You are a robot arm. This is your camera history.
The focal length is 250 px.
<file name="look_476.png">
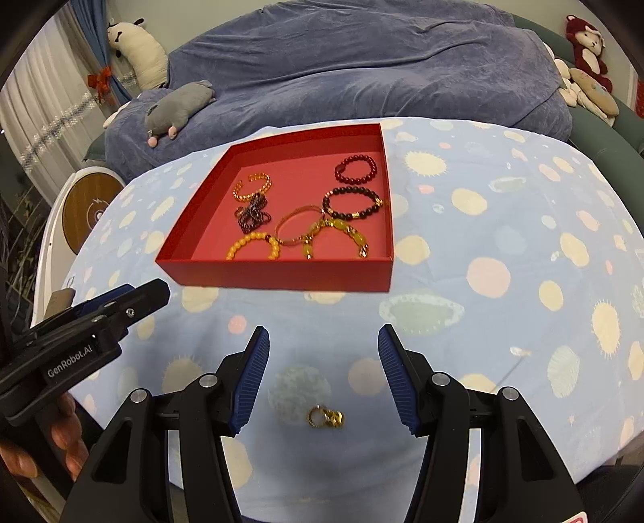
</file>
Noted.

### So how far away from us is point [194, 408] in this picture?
It's roughly 6.0 centimeters from the lens.

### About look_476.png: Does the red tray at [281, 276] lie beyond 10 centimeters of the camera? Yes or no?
Yes

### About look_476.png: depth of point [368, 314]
The camera is 20.7 centimeters from point [368, 314].

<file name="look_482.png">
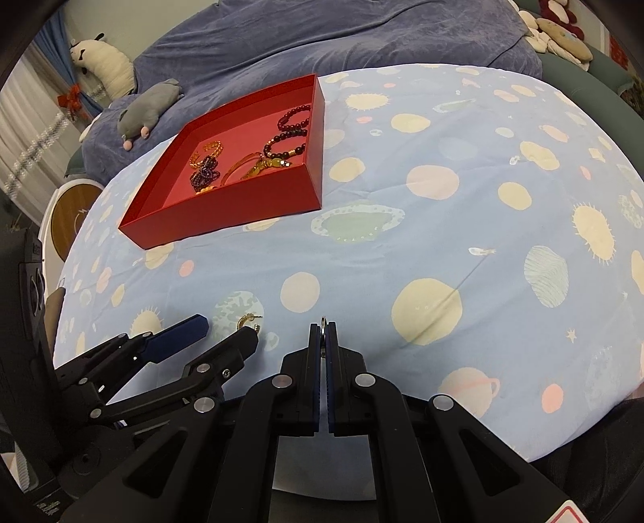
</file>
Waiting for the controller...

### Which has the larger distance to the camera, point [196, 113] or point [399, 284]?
My answer is point [196, 113].

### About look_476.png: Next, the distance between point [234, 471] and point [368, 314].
Best guess: 17.9 centimeters.

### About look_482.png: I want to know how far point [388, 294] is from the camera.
It's about 15.7 centimeters away.

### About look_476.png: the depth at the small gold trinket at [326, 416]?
Around 16.5 centimeters.

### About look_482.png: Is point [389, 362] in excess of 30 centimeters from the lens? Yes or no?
No

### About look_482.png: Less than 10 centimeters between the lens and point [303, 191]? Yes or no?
No

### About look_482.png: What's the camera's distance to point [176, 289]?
Looks like 21.2 centimeters.

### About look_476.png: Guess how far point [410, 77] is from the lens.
About 72.1 centimeters from the camera.

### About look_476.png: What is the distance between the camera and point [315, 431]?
That's 15.9 centimeters.

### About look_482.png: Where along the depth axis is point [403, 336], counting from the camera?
14.1 centimeters or so.

